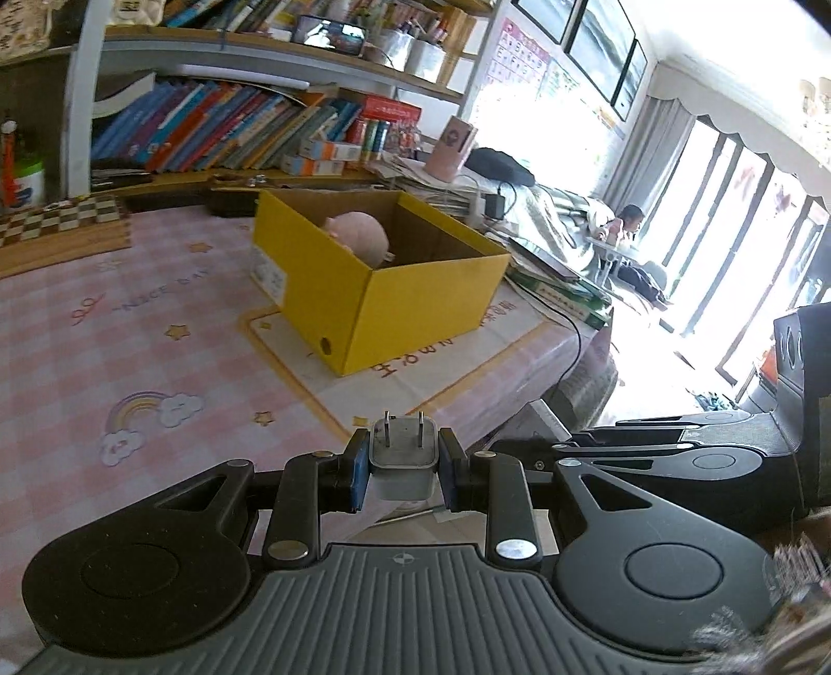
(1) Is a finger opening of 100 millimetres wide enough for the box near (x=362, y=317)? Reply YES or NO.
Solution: NO
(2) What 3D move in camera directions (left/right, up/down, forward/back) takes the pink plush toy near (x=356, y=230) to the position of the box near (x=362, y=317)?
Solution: 17 millimetres to the right, then 103 millimetres down, then 91 millimetres back
